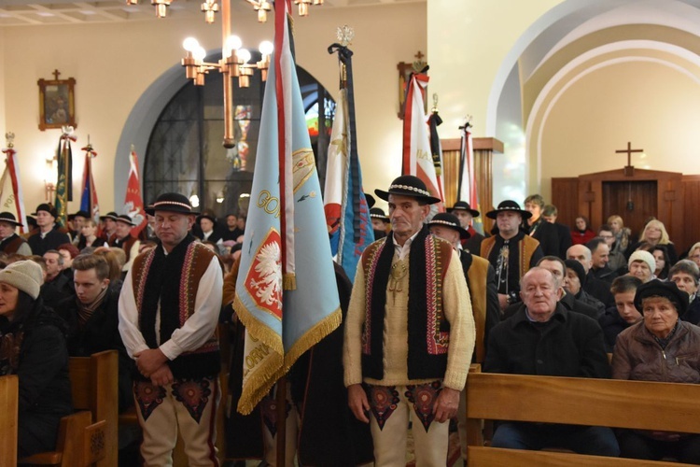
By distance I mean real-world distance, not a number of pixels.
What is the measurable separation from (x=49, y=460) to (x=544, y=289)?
241cm

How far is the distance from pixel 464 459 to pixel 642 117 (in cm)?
1254

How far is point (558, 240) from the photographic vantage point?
321 inches

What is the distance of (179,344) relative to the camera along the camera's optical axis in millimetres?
3953

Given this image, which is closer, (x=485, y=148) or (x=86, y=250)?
(x=86, y=250)

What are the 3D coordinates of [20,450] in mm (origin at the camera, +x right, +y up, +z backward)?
(-1482, -975, -3723)

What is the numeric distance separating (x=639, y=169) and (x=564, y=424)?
12865 mm

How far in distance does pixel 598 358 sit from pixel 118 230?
6320 mm

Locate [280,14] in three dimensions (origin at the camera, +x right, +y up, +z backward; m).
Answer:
(-0.31, 0.97, -3.69)

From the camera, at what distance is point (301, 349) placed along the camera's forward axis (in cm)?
365

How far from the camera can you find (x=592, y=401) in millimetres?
3357

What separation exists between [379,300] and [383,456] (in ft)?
2.24

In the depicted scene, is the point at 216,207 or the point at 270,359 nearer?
the point at 270,359

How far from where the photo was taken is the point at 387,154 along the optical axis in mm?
12688

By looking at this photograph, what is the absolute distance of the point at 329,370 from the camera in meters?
3.84

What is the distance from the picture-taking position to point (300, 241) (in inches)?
147

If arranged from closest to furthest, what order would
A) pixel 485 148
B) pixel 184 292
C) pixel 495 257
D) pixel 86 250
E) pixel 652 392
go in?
pixel 652 392 → pixel 184 292 → pixel 495 257 → pixel 86 250 → pixel 485 148

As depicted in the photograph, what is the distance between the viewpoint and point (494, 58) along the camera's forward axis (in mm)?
9289

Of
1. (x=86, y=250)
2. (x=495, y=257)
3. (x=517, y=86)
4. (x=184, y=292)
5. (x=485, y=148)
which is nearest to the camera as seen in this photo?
(x=184, y=292)

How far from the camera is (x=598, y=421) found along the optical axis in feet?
11.0

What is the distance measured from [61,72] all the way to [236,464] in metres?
10.9

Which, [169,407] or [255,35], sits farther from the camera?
[255,35]

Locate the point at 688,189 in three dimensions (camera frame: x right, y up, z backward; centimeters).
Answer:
(624, 82, -1528)
